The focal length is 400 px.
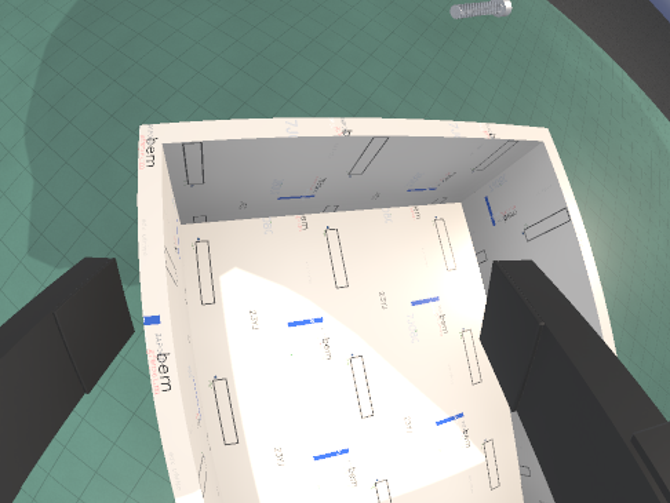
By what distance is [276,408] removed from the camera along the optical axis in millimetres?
132

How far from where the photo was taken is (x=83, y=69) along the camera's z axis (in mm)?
147

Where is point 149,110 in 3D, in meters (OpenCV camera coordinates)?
(-0.080, -0.059, 0.152)

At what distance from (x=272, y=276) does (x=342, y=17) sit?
153 mm

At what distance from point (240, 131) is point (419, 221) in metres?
0.098

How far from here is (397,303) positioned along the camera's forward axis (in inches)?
6.12

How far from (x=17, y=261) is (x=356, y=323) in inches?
5.31

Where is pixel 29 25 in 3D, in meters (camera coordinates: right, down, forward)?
(-0.165, -0.116, 0.144)

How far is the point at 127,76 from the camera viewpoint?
0.153 m

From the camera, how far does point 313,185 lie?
0.129 m

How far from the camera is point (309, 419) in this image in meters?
0.134

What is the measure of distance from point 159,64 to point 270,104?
0.191ft

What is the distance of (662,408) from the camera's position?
188mm

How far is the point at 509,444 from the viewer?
0.151 meters
